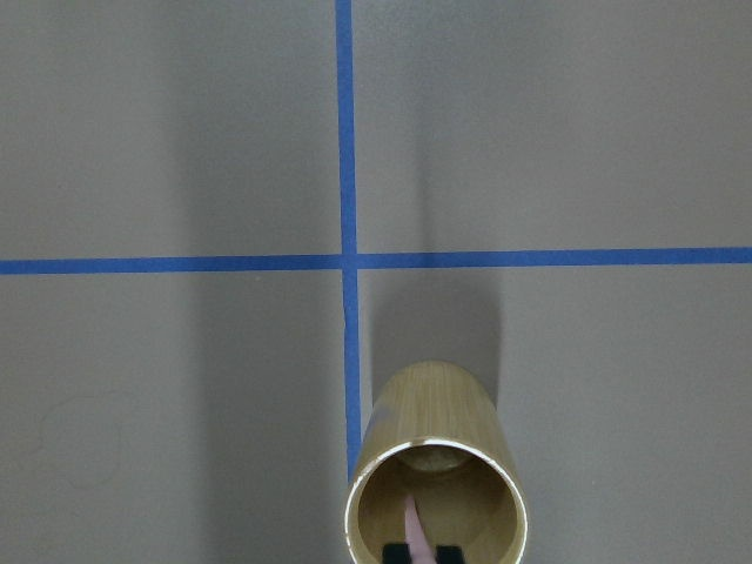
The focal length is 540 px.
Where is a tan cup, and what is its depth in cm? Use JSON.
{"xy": [427, 405], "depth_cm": 26.6}
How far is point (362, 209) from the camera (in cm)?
35.1
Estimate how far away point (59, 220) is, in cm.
37.0
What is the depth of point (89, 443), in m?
0.388
